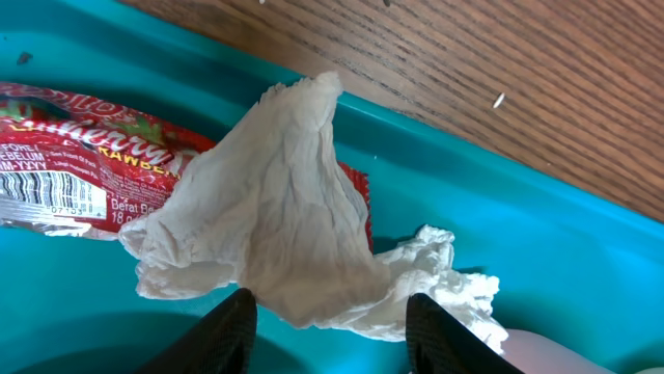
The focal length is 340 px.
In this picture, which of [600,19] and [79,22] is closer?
[79,22]

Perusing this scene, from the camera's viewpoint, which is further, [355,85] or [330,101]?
[355,85]

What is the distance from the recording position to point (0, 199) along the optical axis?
0.106 metres

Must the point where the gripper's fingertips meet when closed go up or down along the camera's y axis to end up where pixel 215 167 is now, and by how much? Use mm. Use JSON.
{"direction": "up", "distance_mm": 39}

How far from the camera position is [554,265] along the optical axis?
0.153 m

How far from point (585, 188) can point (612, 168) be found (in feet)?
0.049

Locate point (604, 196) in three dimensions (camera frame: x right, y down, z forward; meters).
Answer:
(0.121, 0.004, 0.149)

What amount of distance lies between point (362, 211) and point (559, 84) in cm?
10.5

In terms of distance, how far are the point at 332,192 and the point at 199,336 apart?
44 millimetres

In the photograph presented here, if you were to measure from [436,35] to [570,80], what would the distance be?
0.198 feet

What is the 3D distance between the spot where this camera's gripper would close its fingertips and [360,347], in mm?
65

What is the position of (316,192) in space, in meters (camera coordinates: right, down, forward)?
(-0.004, 0.001, 0.087)

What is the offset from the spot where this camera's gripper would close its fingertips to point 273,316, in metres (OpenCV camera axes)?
(-0.024, 0.018, 0.041)

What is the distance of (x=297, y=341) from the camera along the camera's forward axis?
0.141m

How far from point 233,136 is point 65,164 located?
0.198ft

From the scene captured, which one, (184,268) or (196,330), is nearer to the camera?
(196,330)

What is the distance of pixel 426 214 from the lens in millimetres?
137

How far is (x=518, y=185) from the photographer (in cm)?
13.3

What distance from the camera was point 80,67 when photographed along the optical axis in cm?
10.5

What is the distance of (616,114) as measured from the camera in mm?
142

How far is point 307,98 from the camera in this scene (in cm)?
8.2

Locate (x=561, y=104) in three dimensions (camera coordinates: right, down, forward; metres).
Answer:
(0.094, -0.034, 0.137)

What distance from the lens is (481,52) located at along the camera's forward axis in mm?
128

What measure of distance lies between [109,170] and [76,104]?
0.077 ft

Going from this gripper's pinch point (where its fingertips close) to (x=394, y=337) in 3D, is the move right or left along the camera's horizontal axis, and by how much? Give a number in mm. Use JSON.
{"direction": "right", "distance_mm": 21}

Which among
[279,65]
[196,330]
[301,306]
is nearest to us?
[196,330]

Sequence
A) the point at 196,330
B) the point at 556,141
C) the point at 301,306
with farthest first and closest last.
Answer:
the point at 556,141, the point at 301,306, the point at 196,330
